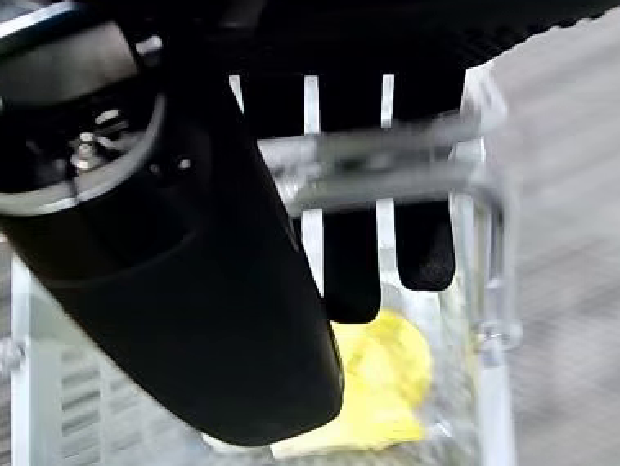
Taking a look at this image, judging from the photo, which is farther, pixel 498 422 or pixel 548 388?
pixel 548 388

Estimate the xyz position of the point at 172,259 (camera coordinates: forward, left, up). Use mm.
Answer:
(62, 18, -3)

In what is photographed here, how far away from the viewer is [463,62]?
8.2 cm

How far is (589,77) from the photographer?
2.344ft

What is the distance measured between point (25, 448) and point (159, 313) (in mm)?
262

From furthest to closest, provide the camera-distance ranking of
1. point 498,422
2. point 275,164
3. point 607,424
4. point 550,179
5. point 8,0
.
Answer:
point 550,179 → point 607,424 → point 498,422 → point 275,164 → point 8,0

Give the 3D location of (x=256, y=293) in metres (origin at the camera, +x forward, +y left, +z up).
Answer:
(0.072, 0.008, -0.009)

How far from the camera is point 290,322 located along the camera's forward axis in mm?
79

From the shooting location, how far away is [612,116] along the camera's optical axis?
67.8cm

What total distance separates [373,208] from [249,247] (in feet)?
0.162

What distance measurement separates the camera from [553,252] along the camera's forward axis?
616 millimetres

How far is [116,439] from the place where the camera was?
0.317 meters

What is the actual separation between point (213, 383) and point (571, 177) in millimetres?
687

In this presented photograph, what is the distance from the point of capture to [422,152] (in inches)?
3.68

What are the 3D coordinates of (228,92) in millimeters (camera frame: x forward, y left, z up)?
(65, 11, 19)

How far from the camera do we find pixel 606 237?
1.997 feet

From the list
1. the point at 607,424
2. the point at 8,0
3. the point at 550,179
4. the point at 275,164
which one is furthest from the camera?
the point at 550,179

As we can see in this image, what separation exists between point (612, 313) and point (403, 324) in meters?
0.333

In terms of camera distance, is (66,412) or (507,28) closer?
(507,28)

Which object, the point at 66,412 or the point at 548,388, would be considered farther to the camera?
the point at 548,388

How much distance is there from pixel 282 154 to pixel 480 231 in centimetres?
12.5

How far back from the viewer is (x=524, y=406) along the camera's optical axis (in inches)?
21.67

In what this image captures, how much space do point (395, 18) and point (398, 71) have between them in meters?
0.030
